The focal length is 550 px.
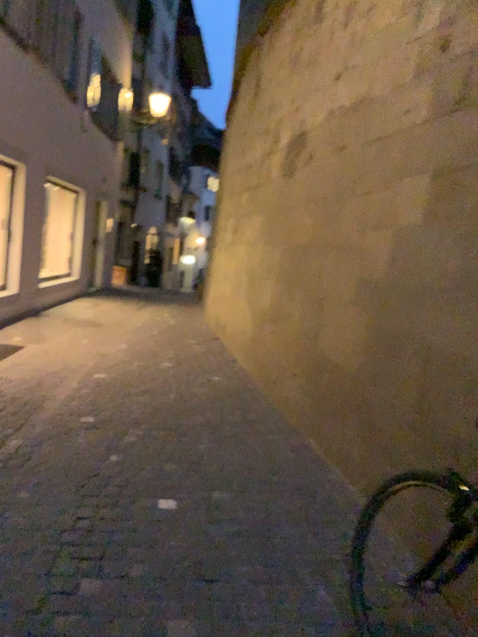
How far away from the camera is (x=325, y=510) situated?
9.36 ft

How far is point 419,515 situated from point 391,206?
1.76 metres

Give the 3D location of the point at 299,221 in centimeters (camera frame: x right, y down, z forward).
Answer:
(49, -78, 438)

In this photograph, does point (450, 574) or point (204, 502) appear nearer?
point (450, 574)

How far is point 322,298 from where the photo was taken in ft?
12.3

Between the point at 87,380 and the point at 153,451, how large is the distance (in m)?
1.68

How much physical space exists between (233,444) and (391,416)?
130cm

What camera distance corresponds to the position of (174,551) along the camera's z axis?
2373 mm

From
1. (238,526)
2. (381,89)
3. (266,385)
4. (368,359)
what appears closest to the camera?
(238,526)

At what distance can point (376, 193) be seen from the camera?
3.16m

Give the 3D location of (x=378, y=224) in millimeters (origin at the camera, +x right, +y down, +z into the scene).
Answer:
(792, -533, 3086)

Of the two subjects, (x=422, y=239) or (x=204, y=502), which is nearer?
(x=422, y=239)

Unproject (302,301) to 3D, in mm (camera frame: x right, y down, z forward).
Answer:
(475, -131, 4098)

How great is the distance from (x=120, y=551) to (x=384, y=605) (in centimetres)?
109

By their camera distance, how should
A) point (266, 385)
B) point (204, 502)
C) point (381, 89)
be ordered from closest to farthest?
point (204, 502)
point (381, 89)
point (266, 385)

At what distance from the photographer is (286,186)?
191 inches

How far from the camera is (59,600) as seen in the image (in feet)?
6.63

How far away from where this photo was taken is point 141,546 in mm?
2388

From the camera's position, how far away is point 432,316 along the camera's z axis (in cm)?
248

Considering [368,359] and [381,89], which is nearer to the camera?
[368,359]

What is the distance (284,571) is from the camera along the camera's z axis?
90.3 inches

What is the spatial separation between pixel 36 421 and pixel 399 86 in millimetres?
3158

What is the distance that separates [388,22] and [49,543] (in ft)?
11.1
